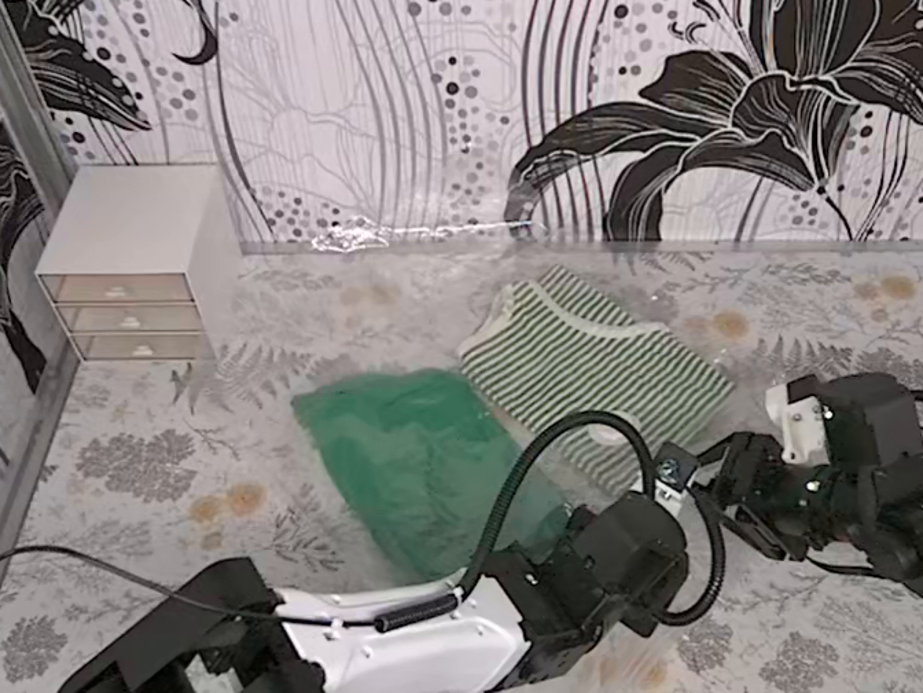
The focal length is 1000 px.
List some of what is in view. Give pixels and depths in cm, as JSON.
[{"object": "white three-drawer organizer", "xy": [138, 261], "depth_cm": 102.5}]
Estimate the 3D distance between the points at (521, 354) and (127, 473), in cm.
43.6
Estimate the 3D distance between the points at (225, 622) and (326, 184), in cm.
76.1
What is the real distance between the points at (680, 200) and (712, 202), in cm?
3.9
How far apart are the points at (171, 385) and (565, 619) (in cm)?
62.2
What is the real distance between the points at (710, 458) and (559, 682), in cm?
24.7
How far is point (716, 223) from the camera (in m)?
1.25
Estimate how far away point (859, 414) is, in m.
0.70
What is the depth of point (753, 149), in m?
1.16
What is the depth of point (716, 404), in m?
1.07
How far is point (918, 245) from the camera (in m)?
1.27
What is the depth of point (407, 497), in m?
0.98
